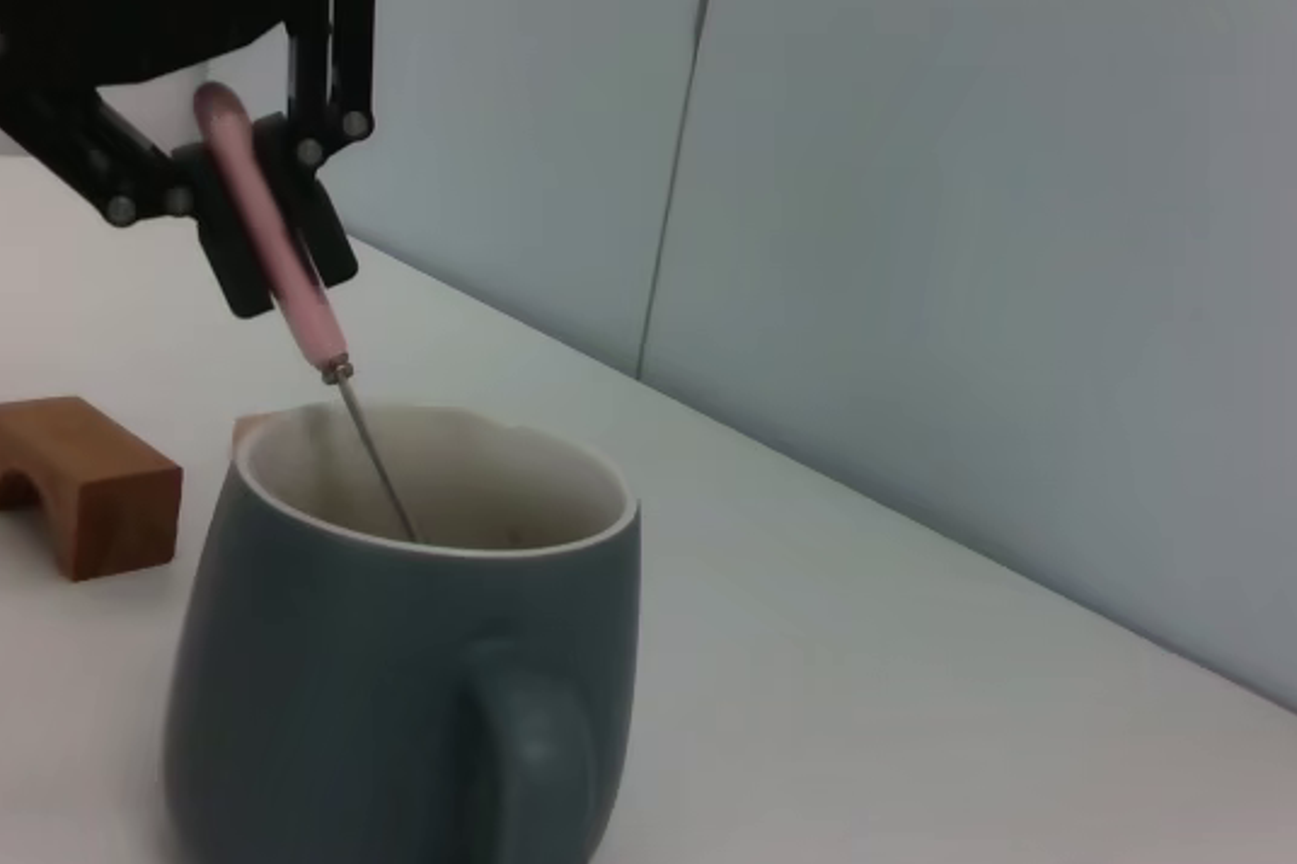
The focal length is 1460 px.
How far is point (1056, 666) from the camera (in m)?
0.47
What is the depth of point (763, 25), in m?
0.61
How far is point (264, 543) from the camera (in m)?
0.26
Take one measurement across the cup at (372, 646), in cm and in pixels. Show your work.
Actual size ≈ 8.8 cm
Edges: (180, 640), (635, 656)
Size in the image = sqrt((635 - 180)^2 + (656 - 640)^2) = 455 px
